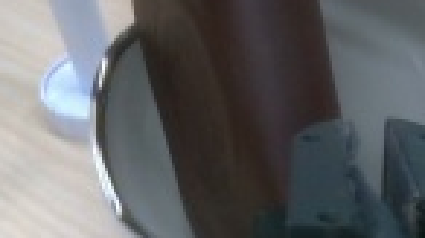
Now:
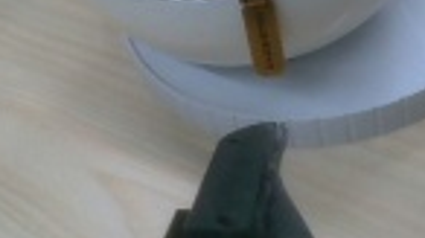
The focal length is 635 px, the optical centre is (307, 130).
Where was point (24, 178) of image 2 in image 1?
out of view
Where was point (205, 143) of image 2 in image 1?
out of view
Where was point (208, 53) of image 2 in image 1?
out of view
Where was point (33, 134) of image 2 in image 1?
out of view
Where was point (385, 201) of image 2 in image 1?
out of view
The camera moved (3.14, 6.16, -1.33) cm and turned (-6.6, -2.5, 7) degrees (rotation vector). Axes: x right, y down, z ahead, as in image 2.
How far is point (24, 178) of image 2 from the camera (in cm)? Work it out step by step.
Same point in image 1: out of view, so can't triangulate
Depth by eye ≈ 23.8 cm
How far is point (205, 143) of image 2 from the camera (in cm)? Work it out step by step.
Same point in image 1: out of view, so can't triangulate
Depth by eye ≈ 23.7 cm
